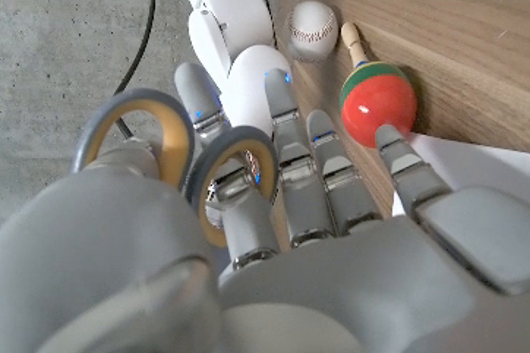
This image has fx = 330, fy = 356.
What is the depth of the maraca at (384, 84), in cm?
23.6
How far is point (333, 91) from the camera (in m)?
0.44
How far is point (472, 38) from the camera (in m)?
0.20
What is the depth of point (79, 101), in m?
0.87
